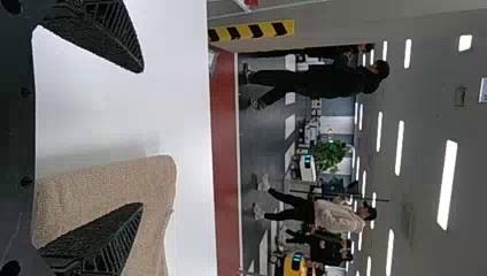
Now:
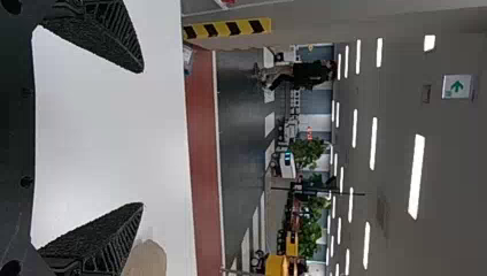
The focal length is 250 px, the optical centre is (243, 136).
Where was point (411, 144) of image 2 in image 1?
[442, 150]
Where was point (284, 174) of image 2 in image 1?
[304, 177]
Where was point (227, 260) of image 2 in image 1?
[245, 262]
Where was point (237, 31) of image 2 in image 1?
[259, 34]
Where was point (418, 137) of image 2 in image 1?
[450, 143]
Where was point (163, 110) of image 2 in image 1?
[190, 119]
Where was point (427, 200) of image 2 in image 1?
[459, 211]
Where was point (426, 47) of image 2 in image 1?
[461, 47]
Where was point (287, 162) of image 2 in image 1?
[307, 165]
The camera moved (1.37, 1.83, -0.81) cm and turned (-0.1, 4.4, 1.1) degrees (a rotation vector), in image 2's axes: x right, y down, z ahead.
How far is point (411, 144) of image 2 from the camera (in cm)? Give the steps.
Same point in image 1: (442, 150)
Lens distortion: small
Corrected for the turn = (442, 150) rotated by (0.1, -4.4, -1.1) degrees = (413, 145)
Shift in x = 413 - 411 = 2 px, too small to triangulate
Depth by eye: about 391.4 cm
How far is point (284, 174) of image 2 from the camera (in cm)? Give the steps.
Same point in image 1: (304, 177)
Lens distortion: small
Corrected for the turn = (304, 177) rotated by (0.1, -4.4, -1.1) degrees = (285, 175)
Shift in x = 285 - 284 = 1 px, too small to triangulate
Depth by eye: about 729.0 cm
